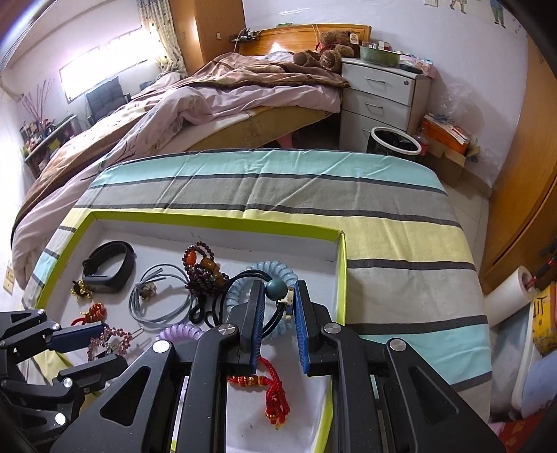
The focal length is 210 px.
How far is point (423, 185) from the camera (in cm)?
20.2
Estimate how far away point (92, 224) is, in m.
0.189
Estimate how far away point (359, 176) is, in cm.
21.6
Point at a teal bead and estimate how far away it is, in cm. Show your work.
Location: (275, 290)
Opposite edges: (272, 279), (279, 299)
Size in pixels = sqrt((279 - 272)^2 + (299 - 279)^2) = 21 px
Real size: about 1.2 cm
Distance from the camera = focal length * real size / size in pixels = 210 * 1.2 / 21 = 12.0 cm
